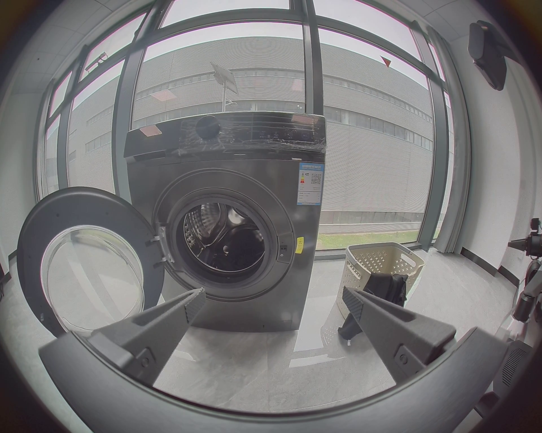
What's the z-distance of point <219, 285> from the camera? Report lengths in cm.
Estimated at 46.5 cm.
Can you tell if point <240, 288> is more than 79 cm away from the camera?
no
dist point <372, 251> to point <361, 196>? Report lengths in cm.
roughly 55.1 cm
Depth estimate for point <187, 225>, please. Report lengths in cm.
Looks like 47.9 cm.
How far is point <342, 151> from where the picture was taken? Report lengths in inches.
It's about 37.9 in away.
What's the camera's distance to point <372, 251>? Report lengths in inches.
Around 27.2 in.
